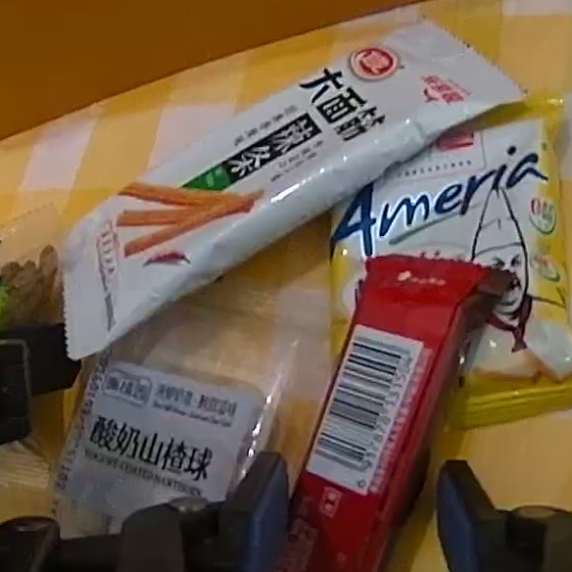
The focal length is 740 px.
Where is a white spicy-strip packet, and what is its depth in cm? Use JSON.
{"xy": [287, 158], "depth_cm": 19.3}
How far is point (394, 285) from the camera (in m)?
0.164
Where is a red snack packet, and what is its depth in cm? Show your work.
Location: (417, 309)
Edges: (312, 441), (417, 476)
Apparent size = sqrt((417 - 312)**2 + (476 - 441)**2) = 111 px
True size ~ 2.4 cm
Distance from the camera = focal length * true size / apparent size = 740 * 2.4 / 111 = 16.0 cm
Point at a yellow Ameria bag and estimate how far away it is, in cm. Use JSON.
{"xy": [483, 193], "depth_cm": 17.6}
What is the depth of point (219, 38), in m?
0.232
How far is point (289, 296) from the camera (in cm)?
19.8
